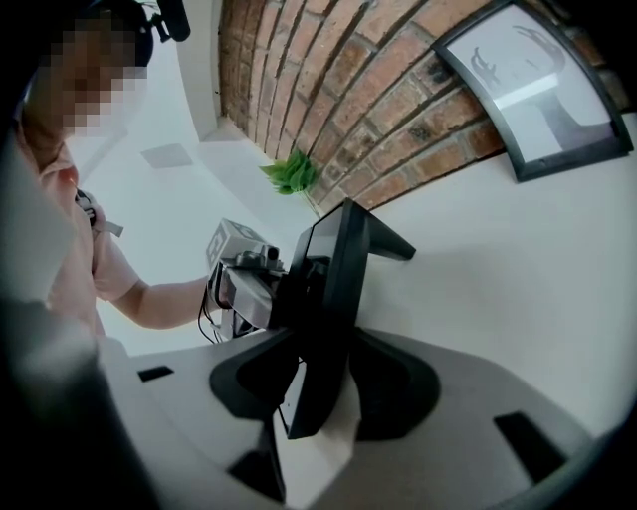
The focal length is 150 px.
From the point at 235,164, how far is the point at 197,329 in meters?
0.684

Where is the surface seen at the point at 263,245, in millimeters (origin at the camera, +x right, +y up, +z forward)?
(-86, 14, 213)

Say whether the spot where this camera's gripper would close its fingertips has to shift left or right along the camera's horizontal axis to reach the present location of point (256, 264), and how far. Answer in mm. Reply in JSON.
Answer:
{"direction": "left", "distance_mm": 79}

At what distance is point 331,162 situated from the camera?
1.189 feet

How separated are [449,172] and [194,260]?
2.752 ft

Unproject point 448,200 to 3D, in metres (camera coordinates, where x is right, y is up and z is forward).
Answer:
(0.210, 0.090, 0.199)

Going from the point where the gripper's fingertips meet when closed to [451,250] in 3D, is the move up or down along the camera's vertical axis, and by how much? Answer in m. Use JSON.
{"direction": "up", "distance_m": 0.060}

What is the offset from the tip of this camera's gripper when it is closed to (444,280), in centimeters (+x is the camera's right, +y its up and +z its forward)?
(17.8, 1.8, 6.9)

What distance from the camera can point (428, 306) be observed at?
7.31 inches

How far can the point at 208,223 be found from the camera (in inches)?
21.47

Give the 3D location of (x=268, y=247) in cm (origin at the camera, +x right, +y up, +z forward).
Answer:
(-7.9, 1.1, 21.4)

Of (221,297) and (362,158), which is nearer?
(221,297)

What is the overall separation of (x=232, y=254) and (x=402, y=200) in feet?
1.135

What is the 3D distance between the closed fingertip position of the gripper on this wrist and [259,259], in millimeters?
124

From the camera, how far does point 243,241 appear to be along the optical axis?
181mm

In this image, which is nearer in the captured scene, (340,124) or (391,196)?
(340,124)

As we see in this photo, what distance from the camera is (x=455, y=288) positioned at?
157 millimetres

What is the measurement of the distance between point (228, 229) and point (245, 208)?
1.240 feet

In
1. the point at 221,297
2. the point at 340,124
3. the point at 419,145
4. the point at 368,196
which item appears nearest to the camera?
the point at 221,297

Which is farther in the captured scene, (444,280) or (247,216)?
(247,216)

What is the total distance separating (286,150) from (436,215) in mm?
466

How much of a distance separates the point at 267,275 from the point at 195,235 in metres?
0.571

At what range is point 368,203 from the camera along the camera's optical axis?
396 millimetres

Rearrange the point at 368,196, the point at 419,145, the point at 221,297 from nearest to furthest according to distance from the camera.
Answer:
the point at 221,297 → the point at 419,145 → the point at 368,196

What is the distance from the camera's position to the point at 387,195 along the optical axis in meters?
0.335

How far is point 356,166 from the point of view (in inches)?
12.85

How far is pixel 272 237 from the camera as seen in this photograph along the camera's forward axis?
52.5cm
